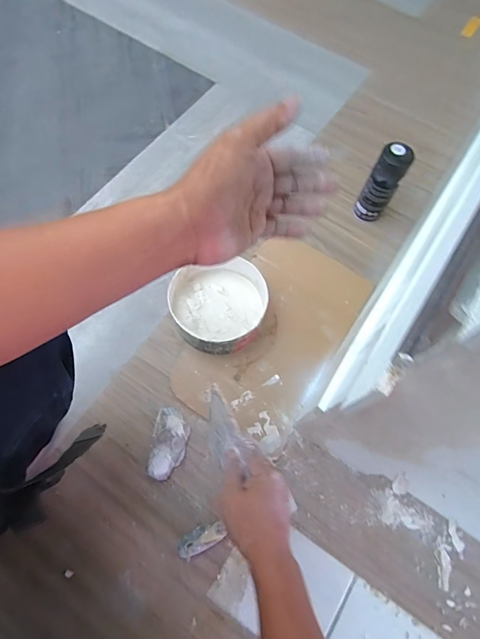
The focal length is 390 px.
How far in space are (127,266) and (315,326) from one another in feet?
1.693

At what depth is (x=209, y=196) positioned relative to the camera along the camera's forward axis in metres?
0.270

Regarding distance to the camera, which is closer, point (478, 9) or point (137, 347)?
point (137, 347)

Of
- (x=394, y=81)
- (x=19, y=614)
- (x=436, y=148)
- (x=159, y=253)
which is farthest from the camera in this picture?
(x=394, y=81)

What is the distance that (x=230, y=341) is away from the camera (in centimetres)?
65.7

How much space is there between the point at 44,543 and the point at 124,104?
0.928 meters

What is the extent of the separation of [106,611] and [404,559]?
17.90 inches

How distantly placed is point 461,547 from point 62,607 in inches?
24.00

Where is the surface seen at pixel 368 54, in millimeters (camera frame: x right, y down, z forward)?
(374, -768, 1123)

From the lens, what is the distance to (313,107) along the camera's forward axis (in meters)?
1.059

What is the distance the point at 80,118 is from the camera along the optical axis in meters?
0.924

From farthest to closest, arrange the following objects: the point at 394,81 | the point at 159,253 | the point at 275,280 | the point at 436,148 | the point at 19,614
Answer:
1. the point at 394,81
2. the point at 436,148
3. the point at 275,280
4. the point at 19,614
5. the point at 159,253

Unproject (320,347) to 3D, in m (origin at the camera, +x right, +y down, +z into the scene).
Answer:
(0.151, 0.052, 0.726)

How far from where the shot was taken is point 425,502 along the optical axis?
0.637m

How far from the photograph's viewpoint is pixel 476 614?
577 mm

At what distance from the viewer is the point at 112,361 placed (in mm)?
702

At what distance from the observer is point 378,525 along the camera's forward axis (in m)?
0.620

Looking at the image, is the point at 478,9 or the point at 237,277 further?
the point at 478,9

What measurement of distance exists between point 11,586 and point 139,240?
582mm

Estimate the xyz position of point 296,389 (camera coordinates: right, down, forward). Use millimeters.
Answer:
(102, 126, 699)

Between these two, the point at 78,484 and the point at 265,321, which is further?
the point at 265,321

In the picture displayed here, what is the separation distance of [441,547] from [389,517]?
8.5cm

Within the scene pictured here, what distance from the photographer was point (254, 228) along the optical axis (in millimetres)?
343
